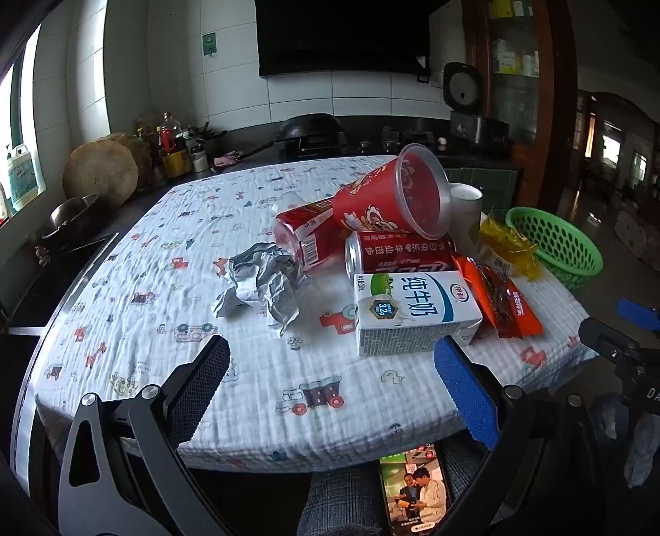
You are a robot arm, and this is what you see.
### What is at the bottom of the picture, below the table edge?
A phone with its screen on

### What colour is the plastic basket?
Bright green

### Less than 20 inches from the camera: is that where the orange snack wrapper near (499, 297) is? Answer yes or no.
Yes

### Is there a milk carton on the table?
Yes, a white milk carton is on the table.

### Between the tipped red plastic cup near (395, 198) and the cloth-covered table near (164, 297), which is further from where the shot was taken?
The cloth-covered table

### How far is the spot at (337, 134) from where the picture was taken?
Approximately 38.3 inches

